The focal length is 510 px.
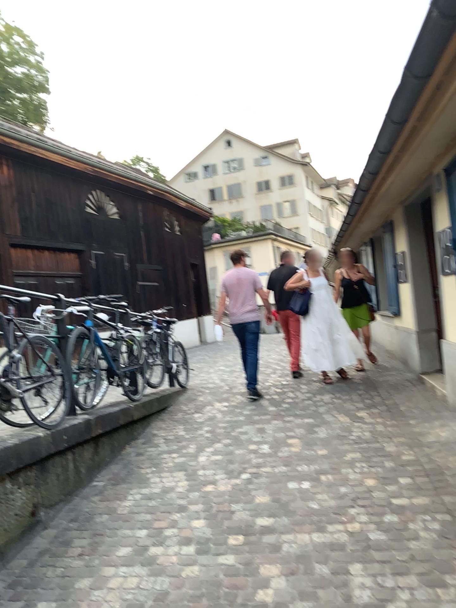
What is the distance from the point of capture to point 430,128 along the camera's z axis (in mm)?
3404

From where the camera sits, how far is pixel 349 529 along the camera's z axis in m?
2.82

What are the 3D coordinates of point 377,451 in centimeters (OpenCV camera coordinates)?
(115, 115, 393)

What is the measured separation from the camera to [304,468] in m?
3.78

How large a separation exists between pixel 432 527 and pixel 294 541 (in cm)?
75

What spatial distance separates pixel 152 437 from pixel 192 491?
1.44 metres

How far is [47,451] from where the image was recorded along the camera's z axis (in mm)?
3416

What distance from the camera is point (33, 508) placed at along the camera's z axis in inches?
128

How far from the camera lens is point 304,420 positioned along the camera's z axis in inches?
195

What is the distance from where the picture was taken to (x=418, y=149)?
4.00 m

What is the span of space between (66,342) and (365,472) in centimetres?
250

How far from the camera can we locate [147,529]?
10.1 feet

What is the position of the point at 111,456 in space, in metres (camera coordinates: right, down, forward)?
(-1.03, 1.35, 4.45)

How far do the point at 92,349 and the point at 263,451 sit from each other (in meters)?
1.80

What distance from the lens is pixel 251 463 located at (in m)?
3.99

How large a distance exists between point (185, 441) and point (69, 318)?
1.56m

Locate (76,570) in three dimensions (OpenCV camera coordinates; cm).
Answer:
(-82, 144, 274)

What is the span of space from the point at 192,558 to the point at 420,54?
2.91 metres
